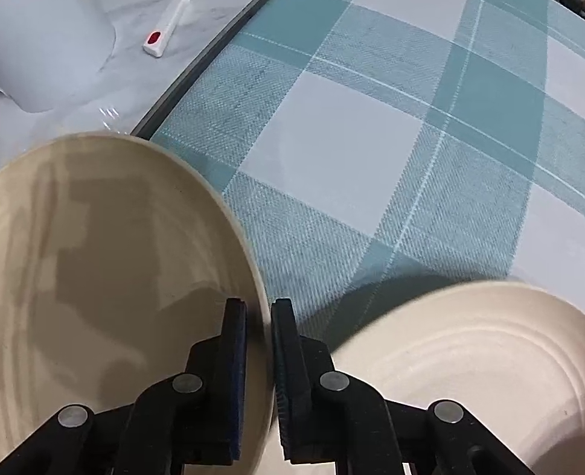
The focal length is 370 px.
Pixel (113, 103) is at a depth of 30.7 cm.
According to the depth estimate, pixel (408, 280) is 16.6 cm from the camera.
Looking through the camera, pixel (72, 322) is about 15.4 cm away.
